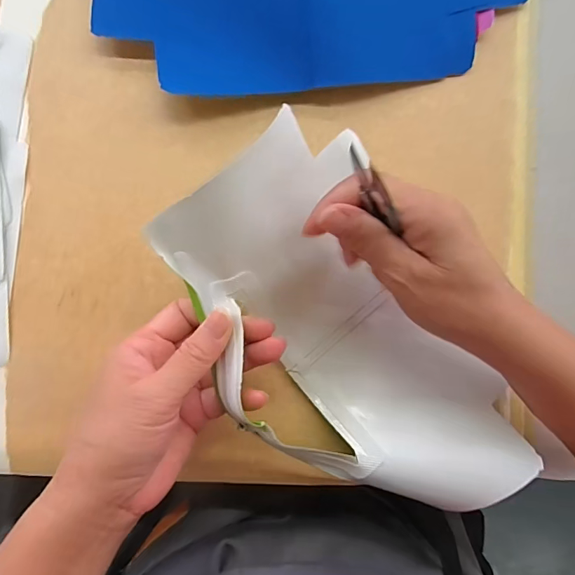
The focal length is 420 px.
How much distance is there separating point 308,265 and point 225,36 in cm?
17.7

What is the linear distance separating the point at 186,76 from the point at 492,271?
9.47 inches

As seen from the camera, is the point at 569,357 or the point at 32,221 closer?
the point at 569,357

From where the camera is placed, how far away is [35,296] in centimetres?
30.0

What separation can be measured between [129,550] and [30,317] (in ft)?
0.724

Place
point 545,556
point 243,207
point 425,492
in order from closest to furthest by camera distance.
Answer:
point 243,207
point 425,492
point 545,556

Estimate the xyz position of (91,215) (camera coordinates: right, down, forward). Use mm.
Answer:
(-142, -52, 305)

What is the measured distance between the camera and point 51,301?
0.300 m

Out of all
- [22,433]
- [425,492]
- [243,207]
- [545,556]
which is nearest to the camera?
[243,207]

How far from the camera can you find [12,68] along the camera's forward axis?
0.304m

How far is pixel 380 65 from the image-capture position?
1.021 feet

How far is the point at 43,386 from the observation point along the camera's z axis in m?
0.294

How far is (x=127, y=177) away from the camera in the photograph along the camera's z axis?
12.03 inches

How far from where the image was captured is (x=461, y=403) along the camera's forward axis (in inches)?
11.07

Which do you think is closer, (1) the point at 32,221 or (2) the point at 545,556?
(1) the point at 32,221

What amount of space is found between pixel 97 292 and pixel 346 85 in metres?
0.238

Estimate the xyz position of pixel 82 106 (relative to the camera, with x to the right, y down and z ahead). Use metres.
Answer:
(-0.150, -0.132, 0.307)

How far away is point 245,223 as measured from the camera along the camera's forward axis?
23.7 cm

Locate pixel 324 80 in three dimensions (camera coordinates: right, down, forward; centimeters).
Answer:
(2.7, -15.2, 31.0)

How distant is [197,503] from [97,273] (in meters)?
0.218

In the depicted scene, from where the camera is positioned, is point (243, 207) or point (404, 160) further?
point (404, 160)

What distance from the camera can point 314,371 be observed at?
0.981 feet

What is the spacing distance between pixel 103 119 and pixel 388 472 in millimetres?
314
